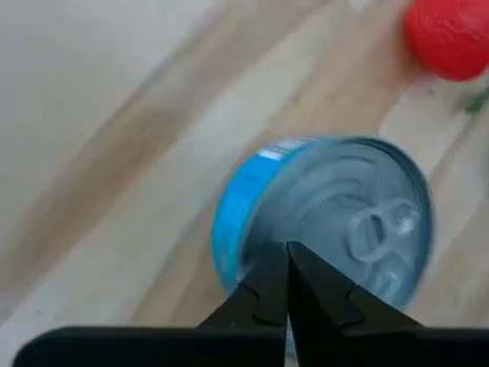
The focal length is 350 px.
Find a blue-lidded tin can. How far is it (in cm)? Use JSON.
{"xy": [329, 192], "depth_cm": 11.6}
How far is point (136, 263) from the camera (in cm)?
12.6
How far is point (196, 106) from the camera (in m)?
0.122
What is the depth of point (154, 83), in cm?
11.5
